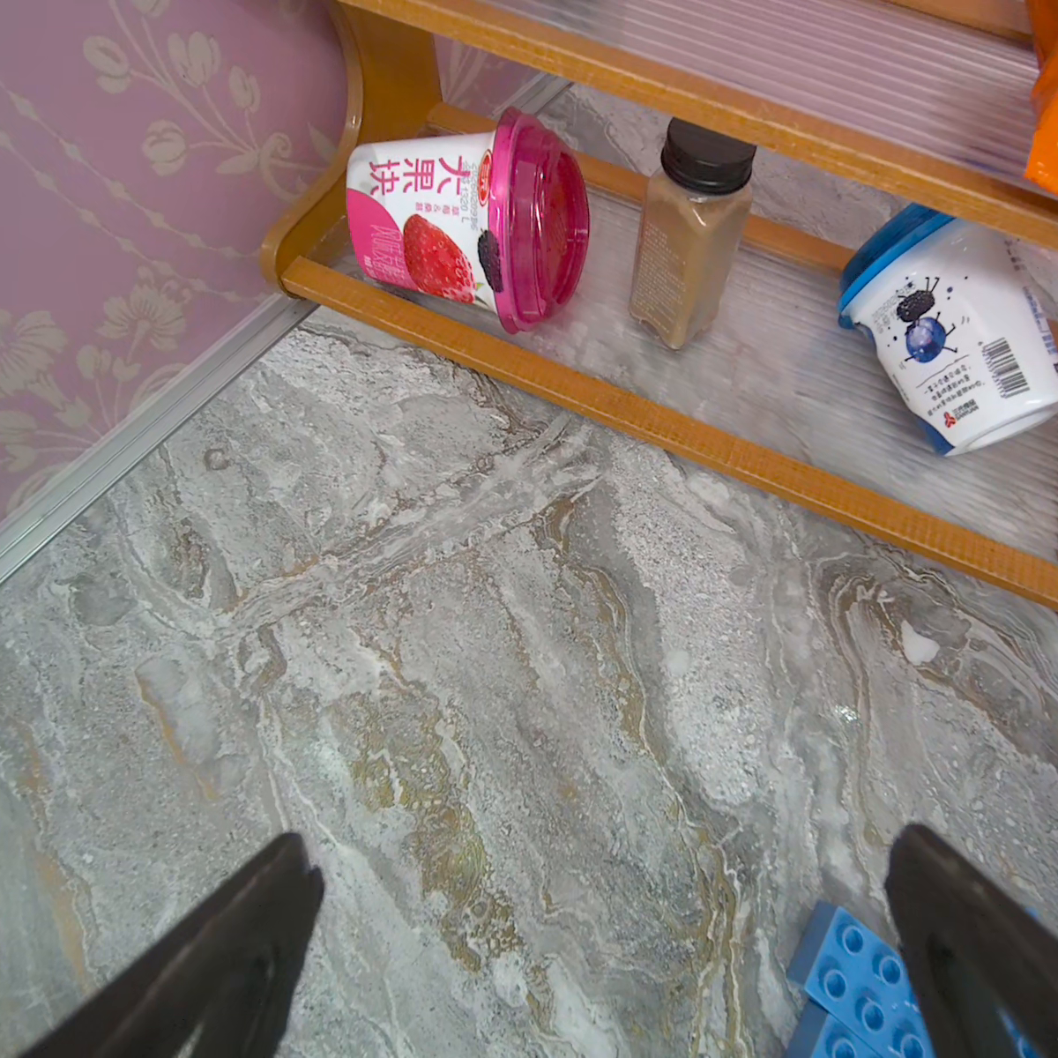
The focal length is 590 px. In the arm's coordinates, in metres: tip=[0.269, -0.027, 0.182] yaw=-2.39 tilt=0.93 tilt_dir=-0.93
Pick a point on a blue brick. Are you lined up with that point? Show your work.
Blue brick: at (849, 972)
Where the gripper would land if lowered vertically: (547, 840)
Offset right in the picture ~ 0.115 m
Offset up in the picture ~ -0.042 m
Picture right, in the arm's axes = (cos(yaw), sin(yaw)) = (cos(-2.39), sin(-2.39)) = (-0.731, -0.683)
Picture up, in the arm's axes = (-sin(yaw), cos(yaw)) = (0.683, -0.731)
Move = offset right * picture right + offset up * picture up = 0.115 * (-0.731, -0.683) + (-0.042) * (0.683, -0.731) = (-0.113, -0.048) m
Target = tip + move = (0.269, -0.027) + (-0.113, -0.048) = (0.156, -0.075) m
Length of the move = sqrt((-0.113)**2 + (-0.048)**2) = 0.123 m
Lined up (within 0.02 m)? 0.123 >= 0.02, so no
